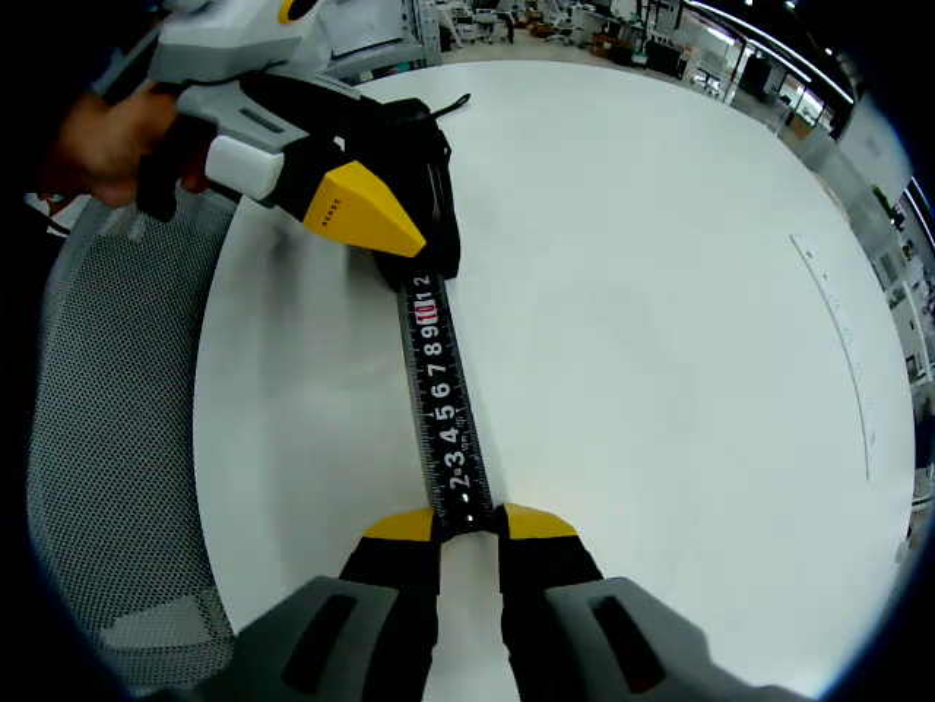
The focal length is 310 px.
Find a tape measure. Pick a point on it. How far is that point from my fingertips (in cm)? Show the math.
Where the fingertips would meet: at (481, 503), depth ≈ 12.5 cm
Tape measure: at (453, 461), depth ≈ 11.9 cm
Forward = object depth - fingertip depth = 11.9 - 12.5 = -0.6 cm
Right of the fingertips ≈ -1.1 cm
Down from the fingertips ≈ -2.2 cm
Total distance = sqrt(forward^2 + right^2 + down^2) = sqrt((-0.6)^2 + (-1.1)^2 + (-2.2)^2) = 2.5 cm
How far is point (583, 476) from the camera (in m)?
0.13
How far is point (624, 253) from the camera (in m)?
0.17
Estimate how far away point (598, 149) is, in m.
0.21
